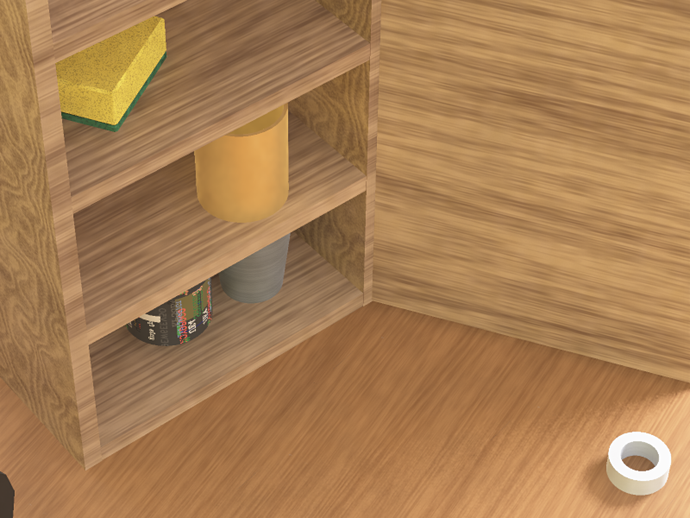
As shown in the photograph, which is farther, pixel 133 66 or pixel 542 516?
pixel 542 516

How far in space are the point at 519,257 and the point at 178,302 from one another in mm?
288

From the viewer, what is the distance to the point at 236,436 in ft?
5.470

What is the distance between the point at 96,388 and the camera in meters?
1.681

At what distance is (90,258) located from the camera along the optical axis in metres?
1.589

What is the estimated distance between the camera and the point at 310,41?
1.560m

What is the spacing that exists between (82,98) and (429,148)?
12.03 inches

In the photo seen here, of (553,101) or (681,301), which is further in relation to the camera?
(681,301)

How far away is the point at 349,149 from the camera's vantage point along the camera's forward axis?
166.3 cm

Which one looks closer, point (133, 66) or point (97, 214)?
point (133, 66)

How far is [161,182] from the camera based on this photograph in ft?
5.420

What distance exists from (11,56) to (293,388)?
18.31 inches

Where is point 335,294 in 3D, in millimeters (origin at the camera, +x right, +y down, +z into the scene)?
(-9, 32, 1760)

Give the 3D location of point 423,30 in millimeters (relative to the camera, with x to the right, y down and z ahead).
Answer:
(61, -176, 1541)

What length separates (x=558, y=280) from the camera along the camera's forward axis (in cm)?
167.9

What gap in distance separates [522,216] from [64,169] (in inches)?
16.35

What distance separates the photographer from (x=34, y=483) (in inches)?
64.15
